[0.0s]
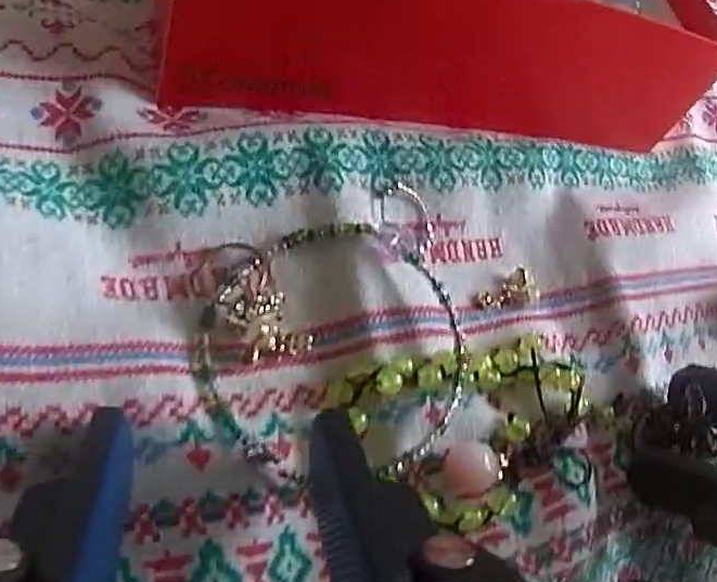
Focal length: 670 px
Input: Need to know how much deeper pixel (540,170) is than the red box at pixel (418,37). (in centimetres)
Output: 3.9
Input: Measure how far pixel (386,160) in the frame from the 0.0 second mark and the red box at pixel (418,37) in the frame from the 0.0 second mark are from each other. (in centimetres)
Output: 3.4
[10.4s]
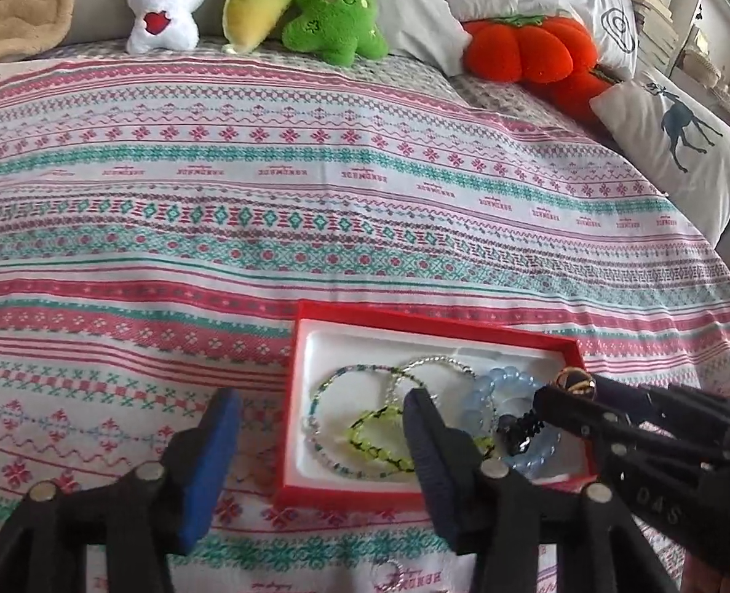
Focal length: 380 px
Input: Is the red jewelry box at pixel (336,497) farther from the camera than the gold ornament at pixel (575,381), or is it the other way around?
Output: gold ornament
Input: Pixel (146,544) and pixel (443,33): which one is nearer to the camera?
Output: pixel (146,544)
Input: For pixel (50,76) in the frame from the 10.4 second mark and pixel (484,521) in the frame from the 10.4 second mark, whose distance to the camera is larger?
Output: pixel (50,76) in the frame from the 10.4 second mark
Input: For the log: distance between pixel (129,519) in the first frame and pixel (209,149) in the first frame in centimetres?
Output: 8.8
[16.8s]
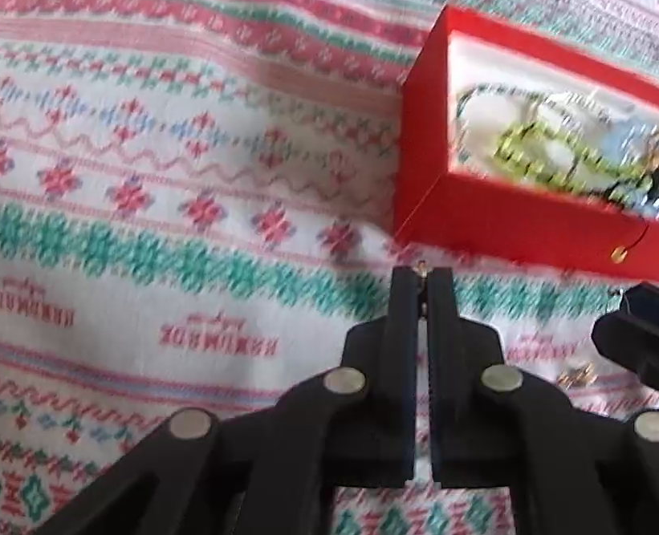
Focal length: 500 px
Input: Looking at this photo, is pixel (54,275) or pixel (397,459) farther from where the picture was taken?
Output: pixel (54,275)
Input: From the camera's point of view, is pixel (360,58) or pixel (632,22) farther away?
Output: pixel (632,22)
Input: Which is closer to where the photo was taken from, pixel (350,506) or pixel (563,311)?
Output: pixel (350,506)
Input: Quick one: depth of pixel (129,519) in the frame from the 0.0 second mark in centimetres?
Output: 11.6
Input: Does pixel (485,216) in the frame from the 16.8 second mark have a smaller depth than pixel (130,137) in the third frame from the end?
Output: No
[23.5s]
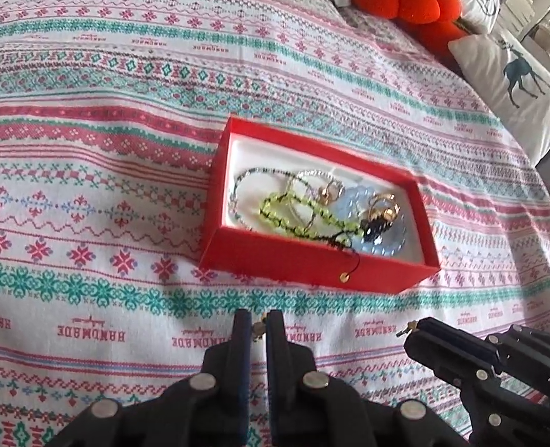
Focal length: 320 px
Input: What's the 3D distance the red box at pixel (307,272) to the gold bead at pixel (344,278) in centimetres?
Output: 2.6
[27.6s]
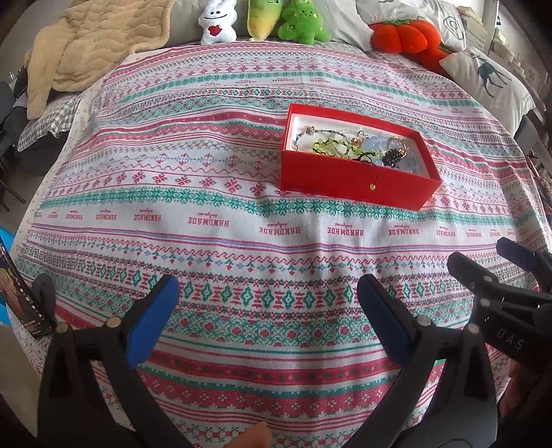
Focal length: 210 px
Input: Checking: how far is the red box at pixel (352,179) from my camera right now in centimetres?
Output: 19.8
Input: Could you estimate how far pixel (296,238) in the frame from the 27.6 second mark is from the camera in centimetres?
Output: 20.3
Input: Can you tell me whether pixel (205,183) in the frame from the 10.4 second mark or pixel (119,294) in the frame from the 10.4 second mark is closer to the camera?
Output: pixel (119,294) in the frame from the 10.4 second mark
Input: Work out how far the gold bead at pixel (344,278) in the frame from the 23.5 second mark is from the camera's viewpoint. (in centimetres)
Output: 21.2
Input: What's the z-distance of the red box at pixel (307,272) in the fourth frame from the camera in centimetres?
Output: 21.6
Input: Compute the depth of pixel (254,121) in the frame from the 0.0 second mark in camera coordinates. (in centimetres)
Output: 16.4
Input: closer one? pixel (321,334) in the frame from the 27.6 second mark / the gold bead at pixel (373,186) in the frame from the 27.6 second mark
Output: pixel (321,334) in the frame from the 27.6 second mark
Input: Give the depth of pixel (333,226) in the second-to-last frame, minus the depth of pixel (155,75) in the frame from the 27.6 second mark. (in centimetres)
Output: -15.1
